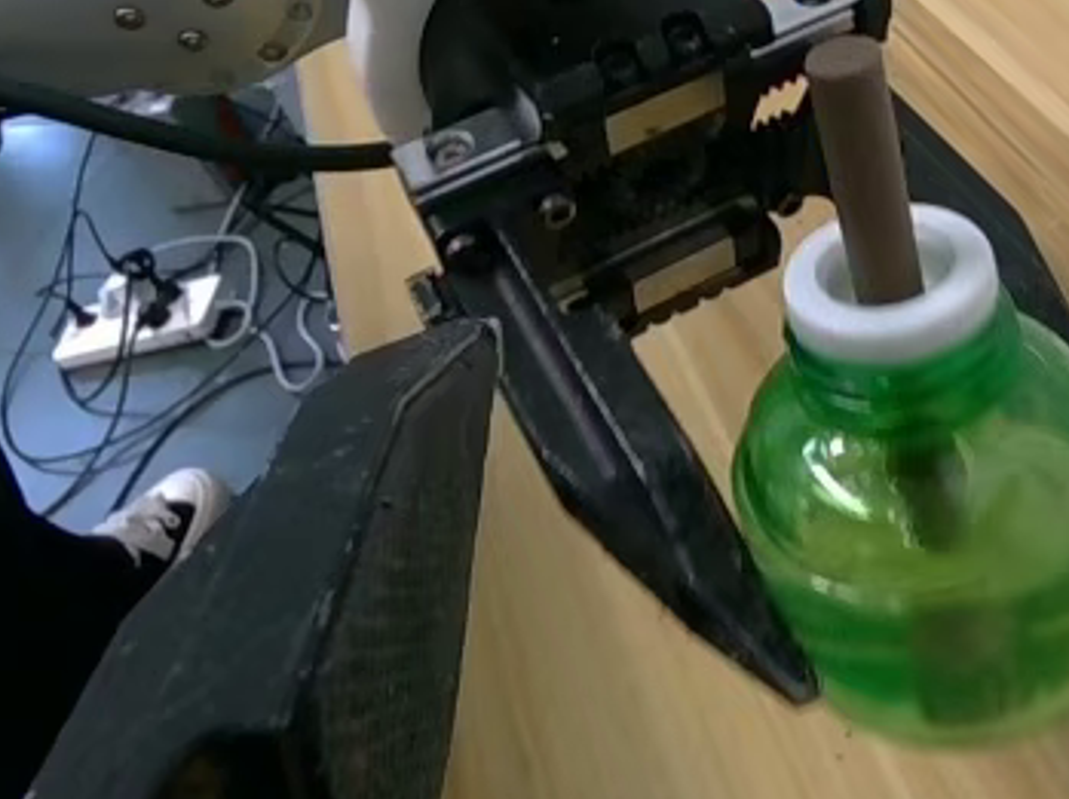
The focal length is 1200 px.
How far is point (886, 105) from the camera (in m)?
0.103
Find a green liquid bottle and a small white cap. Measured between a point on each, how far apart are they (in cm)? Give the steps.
Green liquid bottle: at (932, 476), depth ≈ 11.8 cm
Small white cap: at (831, 322), depth ≈ 11.4 cm
Difference across the image ≈ 1.8 cm
Depth difference = 11.8 - 11.4 = 0.4 cm
Total distance = √(difference across the image² + depth difference²) = √(1.8² + 0.4²) = 1.8 cm
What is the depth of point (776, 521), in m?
0.124
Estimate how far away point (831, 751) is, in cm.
25.0
